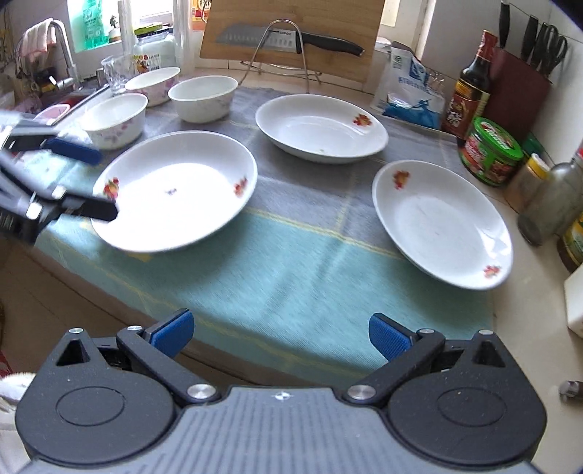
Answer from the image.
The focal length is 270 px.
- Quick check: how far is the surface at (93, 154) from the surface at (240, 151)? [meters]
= 0.154
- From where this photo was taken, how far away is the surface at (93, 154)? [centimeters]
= 18.2
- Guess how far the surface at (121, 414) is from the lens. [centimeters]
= 4.3
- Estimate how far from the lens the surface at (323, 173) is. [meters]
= 0.310
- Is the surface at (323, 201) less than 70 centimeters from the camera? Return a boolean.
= True
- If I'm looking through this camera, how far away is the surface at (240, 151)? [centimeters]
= 28.0
